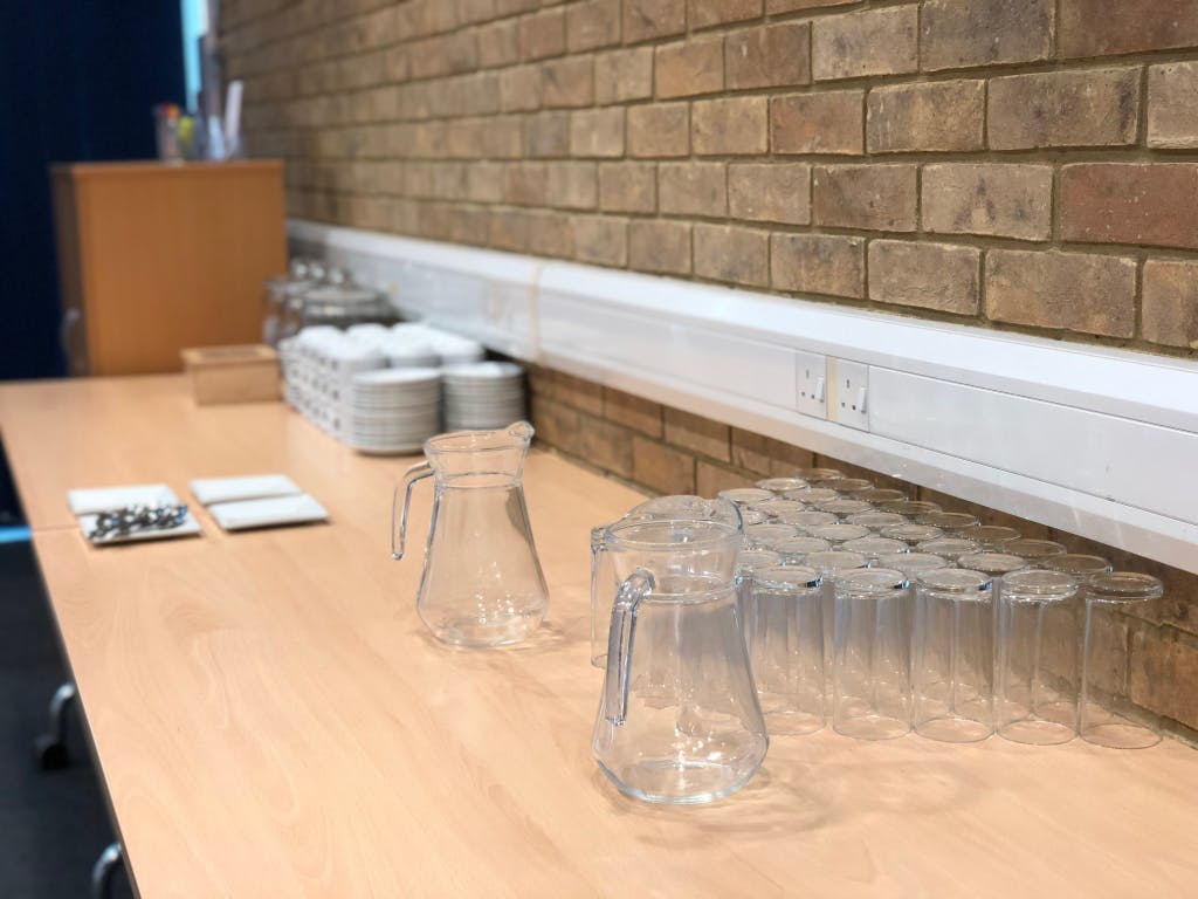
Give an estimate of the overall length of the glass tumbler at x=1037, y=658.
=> 0.5 feet
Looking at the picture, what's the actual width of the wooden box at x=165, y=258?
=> 1.6 feet
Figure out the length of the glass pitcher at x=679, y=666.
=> 0.8 feet
